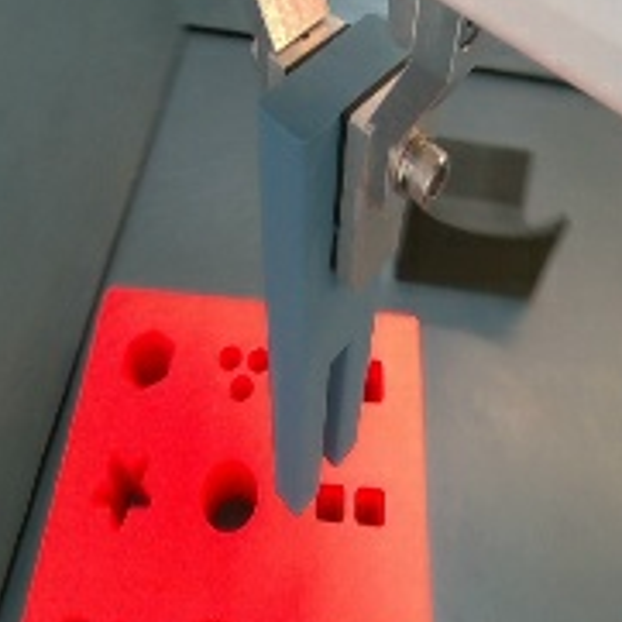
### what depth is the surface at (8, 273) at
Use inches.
Estimated at 15.1 inches.

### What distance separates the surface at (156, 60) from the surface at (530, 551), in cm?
Somewhere around 49.0 centimetres.

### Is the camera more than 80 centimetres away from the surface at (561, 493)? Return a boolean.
false

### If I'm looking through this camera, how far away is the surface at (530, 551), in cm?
I'd estimate 37.1 centimetres.

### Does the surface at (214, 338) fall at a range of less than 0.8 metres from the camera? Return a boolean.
true

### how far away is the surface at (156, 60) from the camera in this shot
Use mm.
Looks like 564 millimetres.

